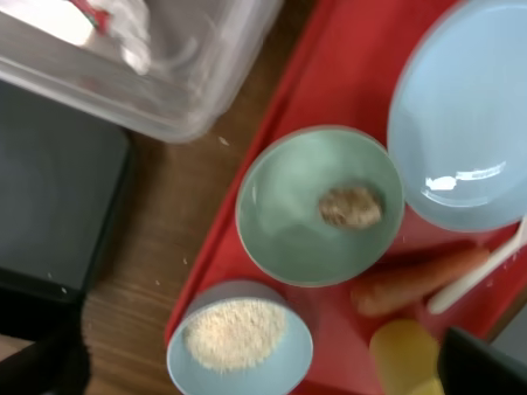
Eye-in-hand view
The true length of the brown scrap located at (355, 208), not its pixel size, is 46 mm.
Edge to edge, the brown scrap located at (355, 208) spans 31 mm.
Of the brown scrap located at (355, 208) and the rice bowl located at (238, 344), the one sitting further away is the rice bowl.
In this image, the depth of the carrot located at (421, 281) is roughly 324 mm.
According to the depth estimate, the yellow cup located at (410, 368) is 314 mm from the camera.
